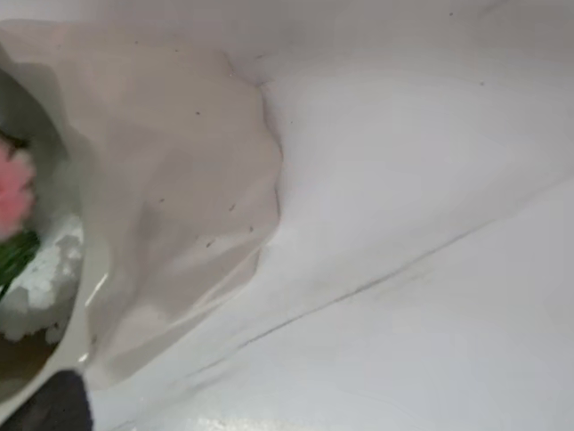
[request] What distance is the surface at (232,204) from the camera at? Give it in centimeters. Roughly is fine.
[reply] 17 centimeters.
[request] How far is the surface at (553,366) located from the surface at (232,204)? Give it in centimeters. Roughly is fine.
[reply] 10 centimeters.
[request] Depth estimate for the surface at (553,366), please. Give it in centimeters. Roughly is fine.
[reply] 17 centimeters.
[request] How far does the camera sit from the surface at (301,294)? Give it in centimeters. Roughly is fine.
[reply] 20 centimeters.
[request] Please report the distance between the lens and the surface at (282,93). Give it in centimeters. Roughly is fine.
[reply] 19 centimeters.
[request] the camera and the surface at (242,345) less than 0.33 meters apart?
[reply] Yes.
